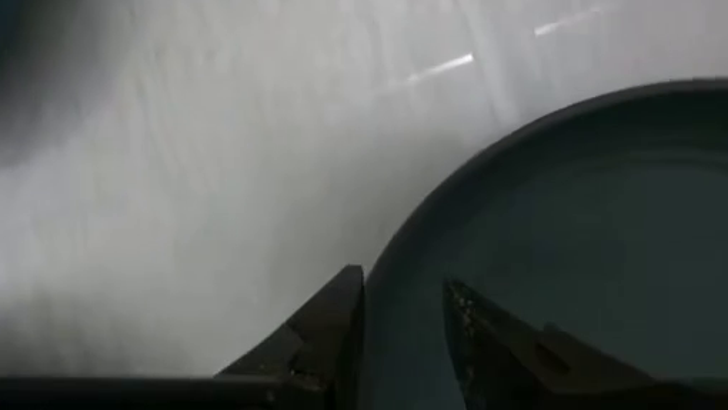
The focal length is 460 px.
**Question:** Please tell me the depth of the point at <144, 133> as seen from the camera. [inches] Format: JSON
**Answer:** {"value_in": 6.1}

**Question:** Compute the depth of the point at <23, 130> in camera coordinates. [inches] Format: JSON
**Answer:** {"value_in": 6.4}

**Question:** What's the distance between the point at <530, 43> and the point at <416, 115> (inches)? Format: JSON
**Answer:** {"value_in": 1.6}

